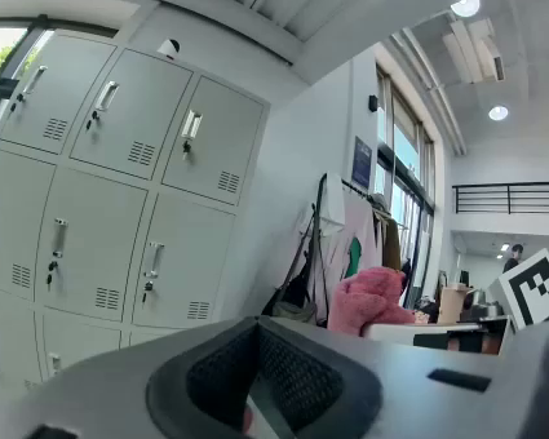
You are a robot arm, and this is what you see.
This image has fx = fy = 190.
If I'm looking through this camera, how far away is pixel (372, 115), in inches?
Approximately 63.1 in.

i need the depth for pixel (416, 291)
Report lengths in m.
Approximately 3.017 m.

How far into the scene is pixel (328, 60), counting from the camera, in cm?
Approximately 117.7 cm.

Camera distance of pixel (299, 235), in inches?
Approximately 46.7 in.

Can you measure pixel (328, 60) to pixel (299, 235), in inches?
Approximately 50.1 in.

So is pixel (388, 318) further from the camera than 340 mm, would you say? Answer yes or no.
No.

